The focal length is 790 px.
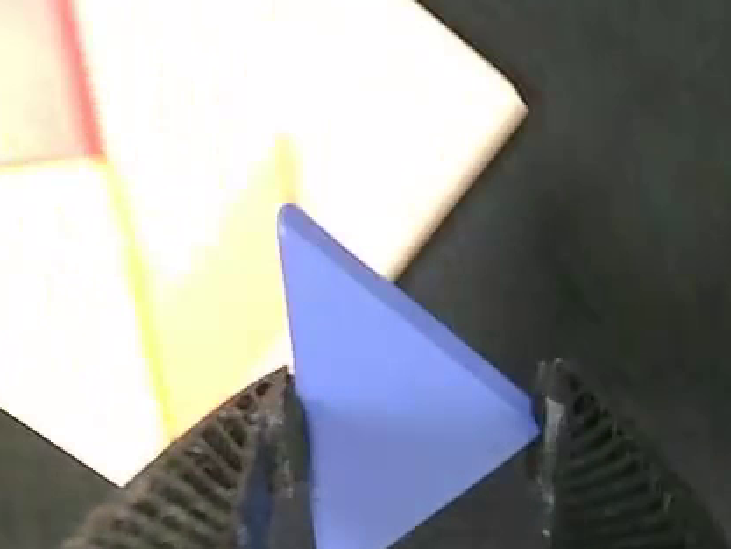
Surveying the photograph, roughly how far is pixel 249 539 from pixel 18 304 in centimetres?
10.0

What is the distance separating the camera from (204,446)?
11.0 cm

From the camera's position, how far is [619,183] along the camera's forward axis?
171 mm

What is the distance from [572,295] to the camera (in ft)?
0.580

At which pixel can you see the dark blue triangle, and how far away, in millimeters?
[388,390], 122 millimeters

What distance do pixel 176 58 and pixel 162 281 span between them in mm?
46

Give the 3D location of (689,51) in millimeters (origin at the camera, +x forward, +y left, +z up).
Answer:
(164, -67, 46)

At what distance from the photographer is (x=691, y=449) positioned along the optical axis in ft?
0.613

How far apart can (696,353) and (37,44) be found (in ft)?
0.509

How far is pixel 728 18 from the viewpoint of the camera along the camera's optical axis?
0.163m

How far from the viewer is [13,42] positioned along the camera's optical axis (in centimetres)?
15.9

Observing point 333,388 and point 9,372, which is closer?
point 333,388

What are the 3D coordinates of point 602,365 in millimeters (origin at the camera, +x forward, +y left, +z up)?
(181, -54, -21)

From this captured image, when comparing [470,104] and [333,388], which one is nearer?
[333,388]

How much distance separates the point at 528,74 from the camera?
16.5cm

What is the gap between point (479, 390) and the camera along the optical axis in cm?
11.9

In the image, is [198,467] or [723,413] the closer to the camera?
[198,467]

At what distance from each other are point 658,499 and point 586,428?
1.7 centimetres
